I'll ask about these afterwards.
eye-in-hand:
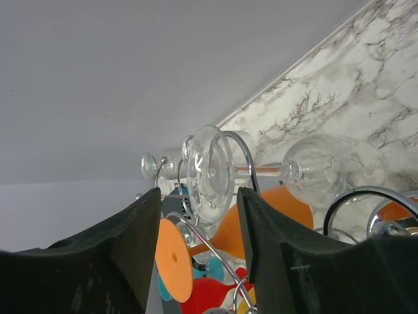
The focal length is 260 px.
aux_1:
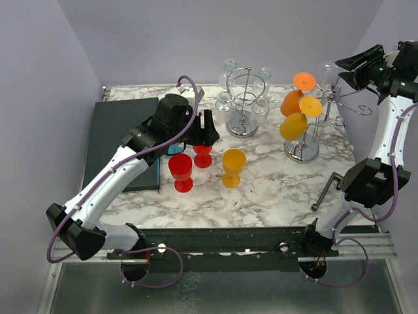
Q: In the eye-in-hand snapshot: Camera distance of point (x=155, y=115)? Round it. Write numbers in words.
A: sixty-seven centimetres
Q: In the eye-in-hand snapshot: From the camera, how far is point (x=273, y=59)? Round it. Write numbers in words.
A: fifty-three centimetres
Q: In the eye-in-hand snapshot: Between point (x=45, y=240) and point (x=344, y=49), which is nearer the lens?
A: point (x=344, y=49)
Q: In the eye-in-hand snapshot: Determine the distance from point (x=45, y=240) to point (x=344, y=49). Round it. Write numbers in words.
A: one hundred four centimetres
